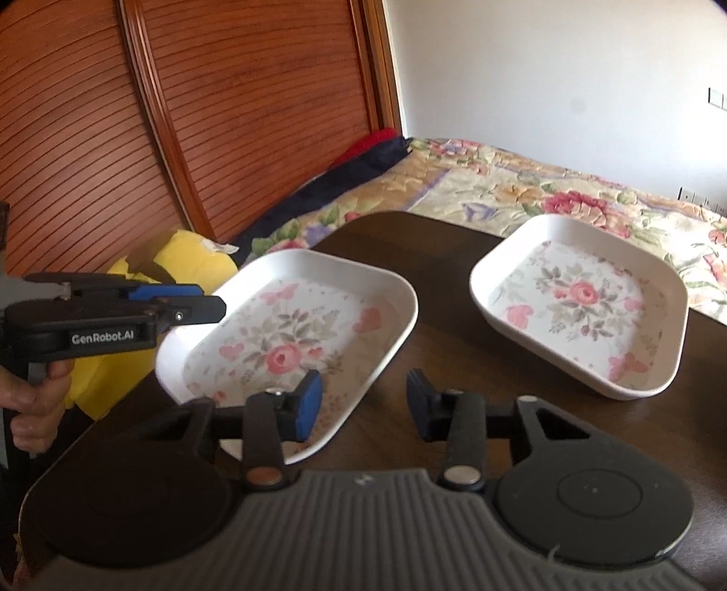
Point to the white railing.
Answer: white railing not visible
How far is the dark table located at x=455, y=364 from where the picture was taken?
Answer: around 18.6 cm
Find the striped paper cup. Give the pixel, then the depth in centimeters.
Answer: not in view
